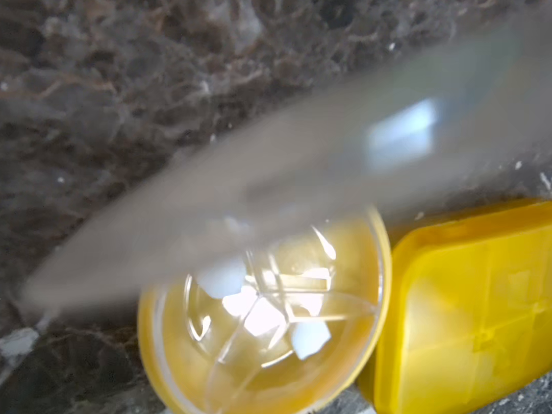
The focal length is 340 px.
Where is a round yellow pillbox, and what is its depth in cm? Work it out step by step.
Position in the image: (260, 355)
Opposite edges: (152, 385), (389, 296)
Span in the image = √((389 - 152)² + (385 - 296)²) = 253 px
Actual span ≈ 6.9 cm
Distance = focal length × actual span / span in the image = 340 × 6.9 / 253 = 9.3 cm
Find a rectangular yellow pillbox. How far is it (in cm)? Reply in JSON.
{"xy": [482, 312], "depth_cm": 11.5}
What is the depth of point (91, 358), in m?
0.094
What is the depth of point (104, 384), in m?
0.098
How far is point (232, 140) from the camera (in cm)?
9.3
